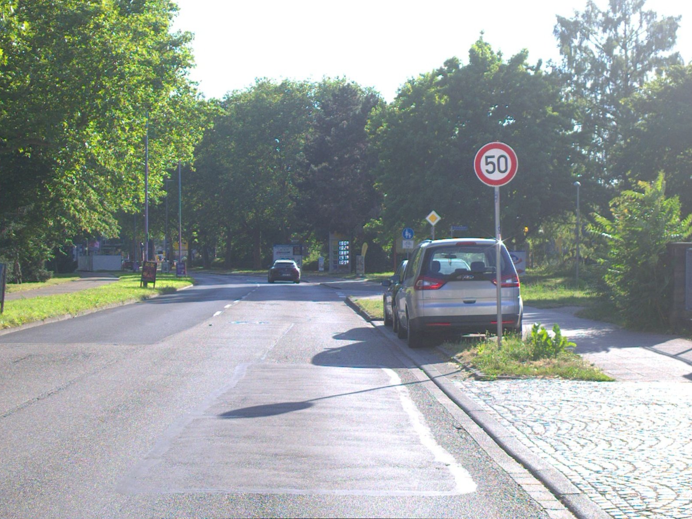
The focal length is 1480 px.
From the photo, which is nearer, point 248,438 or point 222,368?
point 248,438

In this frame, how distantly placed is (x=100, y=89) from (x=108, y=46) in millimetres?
1797

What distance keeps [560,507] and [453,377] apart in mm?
8910

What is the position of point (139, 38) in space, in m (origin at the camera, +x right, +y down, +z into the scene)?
(-8.60, -9.15, 61.68)

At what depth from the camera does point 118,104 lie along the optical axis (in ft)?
175

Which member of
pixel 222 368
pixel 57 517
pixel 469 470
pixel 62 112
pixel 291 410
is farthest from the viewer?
pixel 62 112

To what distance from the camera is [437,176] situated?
256 feet

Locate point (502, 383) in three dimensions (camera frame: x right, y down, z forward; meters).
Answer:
(1.75, 1.38, 16.59)

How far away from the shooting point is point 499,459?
10.8m

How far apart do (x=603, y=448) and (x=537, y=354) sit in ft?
25.9

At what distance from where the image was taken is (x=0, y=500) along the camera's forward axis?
28.7 feet

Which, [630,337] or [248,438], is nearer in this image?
[248,438]

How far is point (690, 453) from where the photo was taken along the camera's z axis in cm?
1073

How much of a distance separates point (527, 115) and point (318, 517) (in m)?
71.9

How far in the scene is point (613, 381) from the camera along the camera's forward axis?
1655cm

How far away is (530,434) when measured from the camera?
1207 centimetres

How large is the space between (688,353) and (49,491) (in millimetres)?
12495

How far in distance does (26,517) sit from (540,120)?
70226 millimetres

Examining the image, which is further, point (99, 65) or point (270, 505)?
point (99, 65)

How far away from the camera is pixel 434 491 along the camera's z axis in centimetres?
911

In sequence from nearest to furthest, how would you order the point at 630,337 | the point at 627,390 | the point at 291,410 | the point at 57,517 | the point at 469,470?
the point at 57,517 < the point at 469,470 < the point at 291,410 < the point at 627,390 < the point at 630,337

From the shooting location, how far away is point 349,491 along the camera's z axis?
359 inches

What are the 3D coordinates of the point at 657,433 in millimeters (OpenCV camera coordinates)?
(2477, 1372, 11818)
